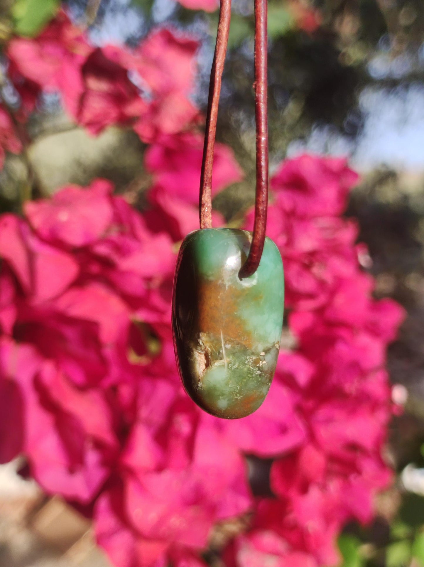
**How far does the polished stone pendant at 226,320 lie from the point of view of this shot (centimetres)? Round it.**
Around 11 cm.

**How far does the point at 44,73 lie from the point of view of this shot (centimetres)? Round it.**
Around 16 cm.

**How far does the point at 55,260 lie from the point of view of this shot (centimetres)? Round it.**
Around 15 cm.

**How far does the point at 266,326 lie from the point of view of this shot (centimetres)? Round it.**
Around 11 cm.

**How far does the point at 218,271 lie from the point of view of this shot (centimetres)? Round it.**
Around 11 cm.

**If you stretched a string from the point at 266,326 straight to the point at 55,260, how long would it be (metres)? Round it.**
roughly 0.06 m

